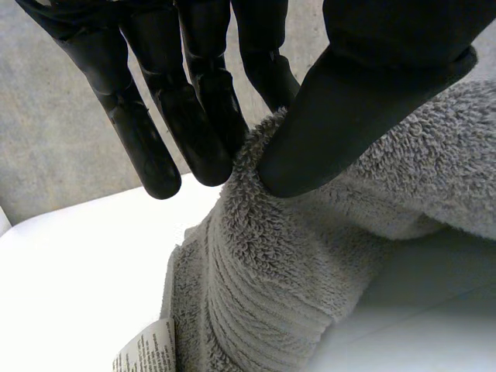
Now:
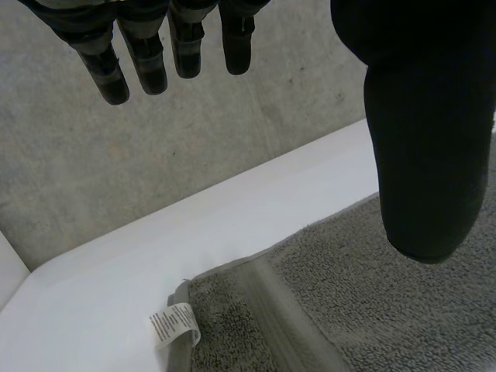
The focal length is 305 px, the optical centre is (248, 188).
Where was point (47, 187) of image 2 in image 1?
[38, 145]
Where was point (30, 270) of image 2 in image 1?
[12, 224]
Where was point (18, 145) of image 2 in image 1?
[13, 100]
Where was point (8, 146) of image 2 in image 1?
[4, 99]
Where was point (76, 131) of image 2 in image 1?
[73, 95]
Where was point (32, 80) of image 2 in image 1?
[35, 37]
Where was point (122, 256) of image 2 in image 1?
[101, 225]
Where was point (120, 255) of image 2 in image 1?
[99, 223]
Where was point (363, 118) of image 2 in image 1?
hidden
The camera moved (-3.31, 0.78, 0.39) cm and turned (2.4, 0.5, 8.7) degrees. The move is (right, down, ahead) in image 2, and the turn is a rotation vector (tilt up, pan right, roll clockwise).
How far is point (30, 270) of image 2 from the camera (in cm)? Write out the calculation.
Same point in image 1: (12, 224)
Lens distortion: small
Without the rotation = (12, 224) rotated by (-2.4, -0.5, -8.7) degrees = (15, 273)
Parallax in x = 15 - 30 = -15 px
Pixels from centre = 15 - 248 = -233 px
Depth = (focal length * move right - pixels from centre * move ahead) / parallax = (305 * (-3.31) - (-233) * 0.39) / (-15) = (-1009.55 - (-90.87)) / (-15) = -918.68 / (-15) = 61.2 cm
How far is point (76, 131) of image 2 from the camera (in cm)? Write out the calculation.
Same point in image 1: (73, 95)
Lens distortion: small
Without the rotation = (73, 95) rotated by (-2.4, -0.5, -8.7) degrees = (60, 136)
Parallax in x = 60 - 76 = -16 px
Pixels from centre = 60 - 248 = -188 px
Depth = (focal length * move right - pixels from centre * move ahead) / parallax = (305 * (-3.31) - (-188) * 0.39) / (-16) = (-1009.55 - (-73.32)) / (-16) = -936.23 / (-16) = 58.5 cm
